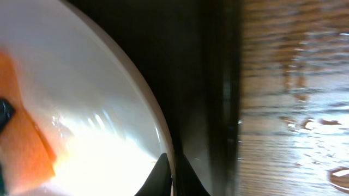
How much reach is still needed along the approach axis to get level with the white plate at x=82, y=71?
I'd say 0.02 m.
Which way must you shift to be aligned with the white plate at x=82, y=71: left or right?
Left, as far as I can tell.
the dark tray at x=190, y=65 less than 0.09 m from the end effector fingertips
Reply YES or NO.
YES
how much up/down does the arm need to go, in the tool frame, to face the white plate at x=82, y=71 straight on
You need 0.04 m up.
